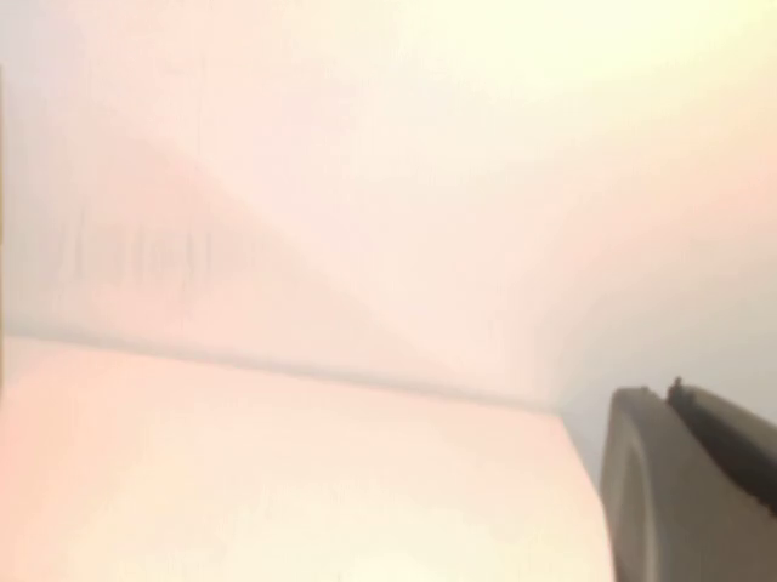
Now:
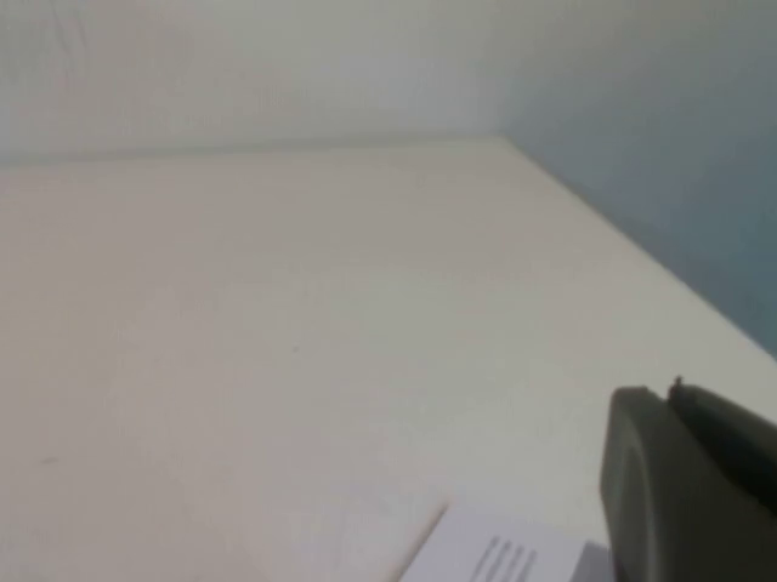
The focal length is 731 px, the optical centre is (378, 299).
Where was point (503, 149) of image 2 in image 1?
[564, 450]
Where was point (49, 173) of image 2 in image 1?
[148, 376]
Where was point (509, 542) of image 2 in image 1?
out of view
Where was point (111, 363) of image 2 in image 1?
out of view
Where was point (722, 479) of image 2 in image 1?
on the gripper
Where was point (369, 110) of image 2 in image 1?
[448, 379]
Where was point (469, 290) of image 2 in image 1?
out of view
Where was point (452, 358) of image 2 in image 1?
out of view
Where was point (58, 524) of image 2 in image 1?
out of view
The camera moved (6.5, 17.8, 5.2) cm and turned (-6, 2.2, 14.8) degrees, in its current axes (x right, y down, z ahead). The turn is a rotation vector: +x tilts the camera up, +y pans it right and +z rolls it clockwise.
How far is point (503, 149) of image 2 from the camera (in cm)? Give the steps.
Match in image 1: (564, 450)
Lens distortion: small
Without the rotation = (564, 450) rotated by (6, -2.2, -14.8) degrees = (554, 324)
Disparity in y = 324 − 149 = 175 px
Pixels from centre = 324 − 299 = 25 px
Depth = (focal length × move down − pixels from centre × move ahead) / disparity = (731 × 17.8 − 25 × 5.2) / 175 = (13011.8 − 130) / 175 = 12881.8 / 175 = 73.6 cm
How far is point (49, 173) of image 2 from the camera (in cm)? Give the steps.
Match in image 1: (148, 376)
Lens distortion: small
Without the rotation = (148, 376) rotated by (6, -2.2, -14.8) degrees = (137, 360)
Disparity in y = 360 − 173 = 187 px
Pixels from centre = 360 − 299 = 61 px
Depth = (focal length × move down − pixels from centre × move ahead) / disparity = (731 × 17.8 − 61 × 5.2) / 187 = (13011.8 − 317.2) / 187 = 12694.6 / 187 = 67.9 cm
